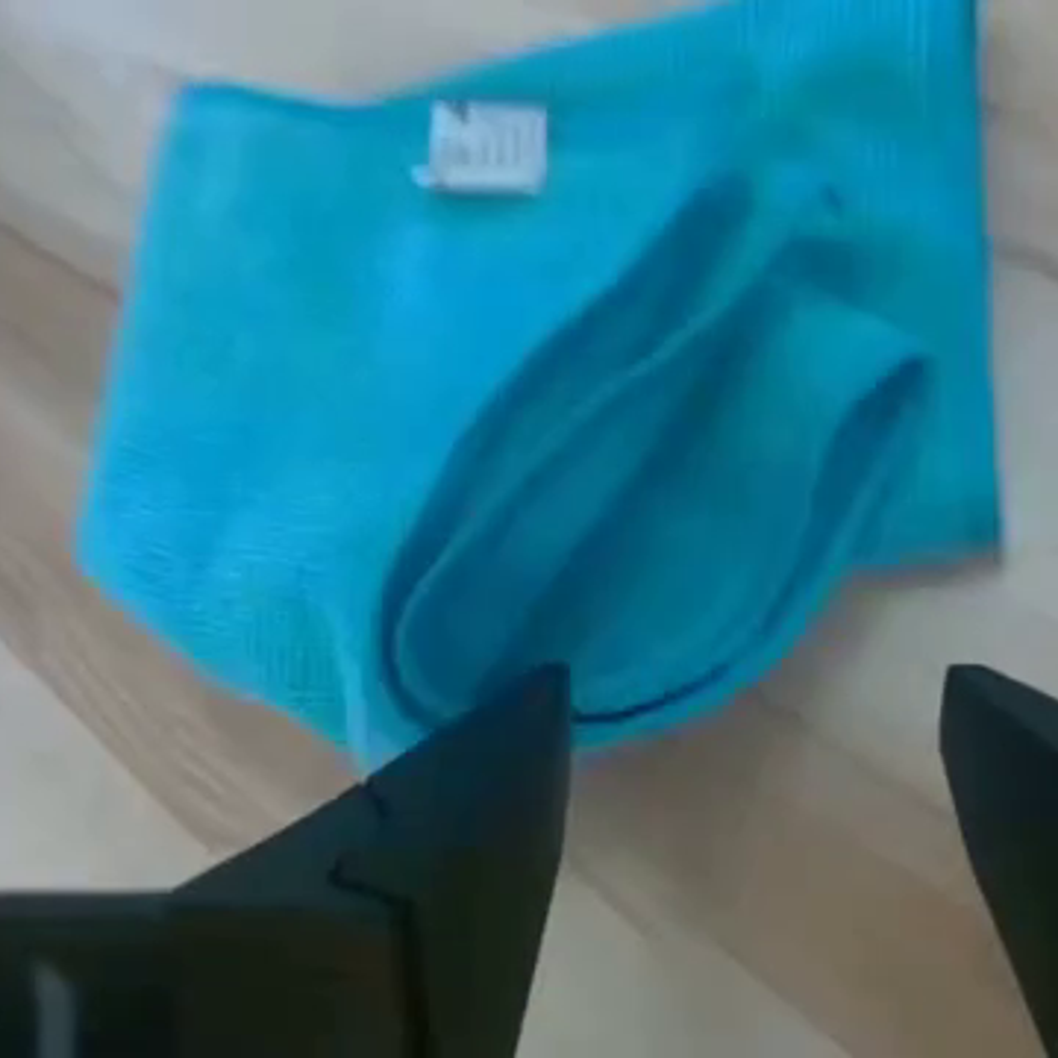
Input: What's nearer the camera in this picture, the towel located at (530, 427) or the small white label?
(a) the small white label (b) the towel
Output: (b) the towel
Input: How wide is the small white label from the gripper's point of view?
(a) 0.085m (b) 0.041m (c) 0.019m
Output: (c) 0.019m
